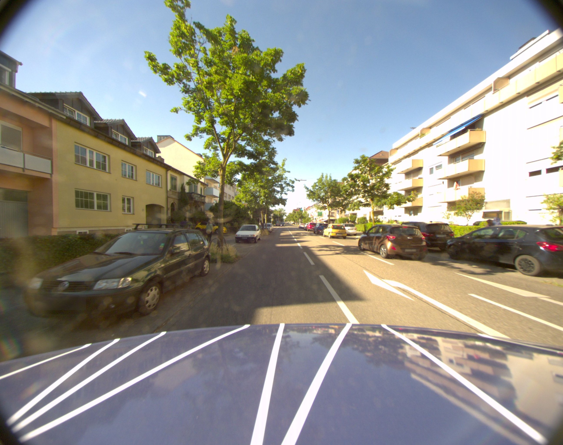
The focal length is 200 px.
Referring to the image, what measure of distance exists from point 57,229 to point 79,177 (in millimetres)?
3623

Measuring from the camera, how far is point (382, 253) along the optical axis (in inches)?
332

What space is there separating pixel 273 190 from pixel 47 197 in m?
17.5

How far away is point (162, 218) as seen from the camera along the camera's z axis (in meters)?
22.4

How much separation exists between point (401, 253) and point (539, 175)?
21.9 metres

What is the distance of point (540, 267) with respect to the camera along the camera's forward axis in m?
5.49

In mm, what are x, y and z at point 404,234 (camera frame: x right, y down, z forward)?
(5390, 457, 8715)

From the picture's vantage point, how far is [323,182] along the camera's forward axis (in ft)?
101

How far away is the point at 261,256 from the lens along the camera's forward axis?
32.6 feet

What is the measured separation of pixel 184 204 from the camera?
997 inches

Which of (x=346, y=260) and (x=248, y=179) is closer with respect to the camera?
(x=346, y=260)

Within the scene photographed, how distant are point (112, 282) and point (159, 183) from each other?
2234cm

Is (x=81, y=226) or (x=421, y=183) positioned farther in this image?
(x=421, y=183)

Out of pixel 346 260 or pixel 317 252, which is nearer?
pixel 346 260

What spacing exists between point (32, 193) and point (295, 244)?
16.1 metres

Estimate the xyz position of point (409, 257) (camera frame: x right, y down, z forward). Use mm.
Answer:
(4838, 1250, 7522)

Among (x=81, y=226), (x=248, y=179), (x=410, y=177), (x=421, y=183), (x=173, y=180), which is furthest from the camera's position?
(x=410, y=177)

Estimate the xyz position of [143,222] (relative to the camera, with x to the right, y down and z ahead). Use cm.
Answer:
(-1335, -22, 1901)

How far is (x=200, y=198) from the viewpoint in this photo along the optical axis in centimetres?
3068

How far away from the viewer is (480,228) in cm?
1239

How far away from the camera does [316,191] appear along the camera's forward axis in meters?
34.3

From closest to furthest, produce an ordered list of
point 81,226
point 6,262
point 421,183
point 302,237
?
point 6,262 → point 81,226 → point 302,237 → point 421,183

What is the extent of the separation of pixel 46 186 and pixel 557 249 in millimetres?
22145
